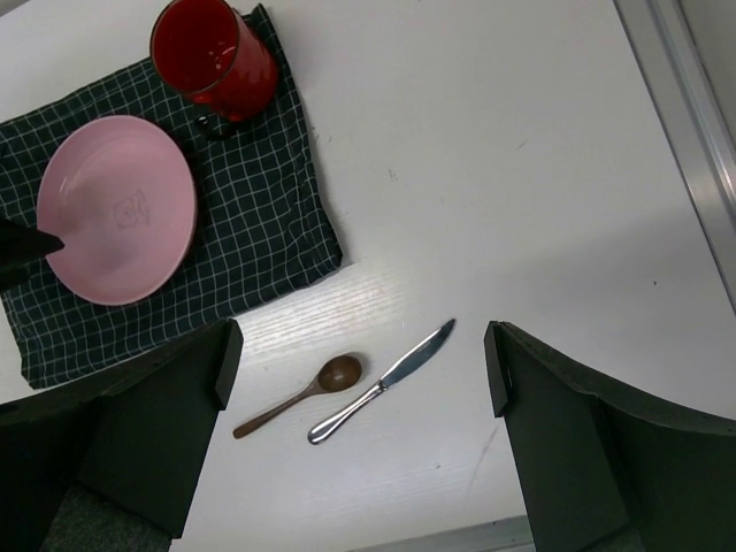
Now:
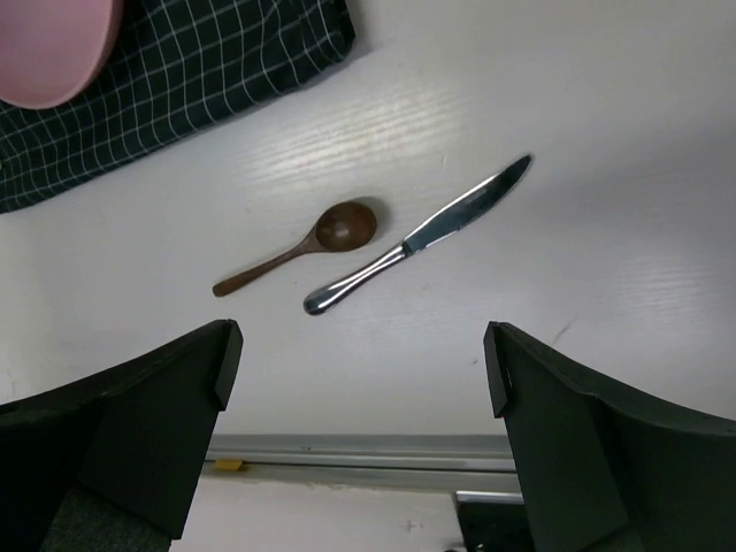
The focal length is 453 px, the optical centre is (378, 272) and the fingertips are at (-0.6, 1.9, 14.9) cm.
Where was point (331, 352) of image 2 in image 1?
[329, 475]
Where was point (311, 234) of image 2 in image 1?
[314, 381]
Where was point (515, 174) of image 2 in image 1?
[447, 330]
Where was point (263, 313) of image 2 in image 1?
[275, 448]
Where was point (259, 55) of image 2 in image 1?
[284, 268]
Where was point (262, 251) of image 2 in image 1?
[275, 398]
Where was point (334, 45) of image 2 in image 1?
[332, 262]
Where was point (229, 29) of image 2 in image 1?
[262, 252]
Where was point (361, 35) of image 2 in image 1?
[346, 255]
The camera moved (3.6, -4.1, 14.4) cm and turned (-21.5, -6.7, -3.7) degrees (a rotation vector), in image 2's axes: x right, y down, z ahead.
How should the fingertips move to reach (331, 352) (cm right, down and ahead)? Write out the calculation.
Same point in image 1: (329, 475)
Lens distortion: small
Without the rotation = (329, 475) rotated by (21.5, 6.7, 3.7) degrees = (378, 291)
Parallax in y = 291 - 352 = -61 px
Pixels from centre = 291 - 272 = 19 px
Depth = (focal length × move down - pixels from centre × move ahead) / parallax = (453 × (-4.1) - 19 × 14.4) / (-61) = (-1857.3 - 273.6) / (-61) = -2130.9 / (-61) = 34.9 cm
Right of the camera = (x - centre x) × depth / focal length = (331 - 378) × 34.9 / 453 = -3.6 cm
Down from the camera = (y - centre y) × depth / focal length = (352 - 272) × 34.9 / 453 = 6.2 cm
From the fingertips = (right, down, depth) - fingertips = (-3.6, 6.2, 34.9) - (-0.6, 1.9, 14.9) = (-3.0, 4.3, 20.0) cm
Between the fingers? no
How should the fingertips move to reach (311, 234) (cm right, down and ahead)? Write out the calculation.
Same point in image 1: (314, 381)
Lens distortion: small
Without the rotation = (314, 381) rotated by (21.5, 6.7, 3.7) degrees = (367, 206)
Parallax in x = 367 - 311 = 56 px
Pixels from centre = 367 - 378 = -11 px
Depth = (focal length × move right - pixels from centre × move ahead) / parallax = (453 × 3.6 - (-11) × 14.4) / 56 = (1630.8 - (-158.4)) / 56 = 1789.2 / 56 = 31.9 cm
Right of the camera = (x - centre x) × depth / focal length = (311 - 378) × 31.9 / 453 = -4.7 cm
Down from the camera = (y - centre y) × depth / focal length = (234 - 272) × 31.9 / 453 = -2.7 cm
From the fingertips = (right, down, depth) - fingertips = (-4.7, -2.7, 31.9) - (-0.6, 1.9, 14.9) = (-4.1, -4.6, 17.0) cm
Between the fingers? no
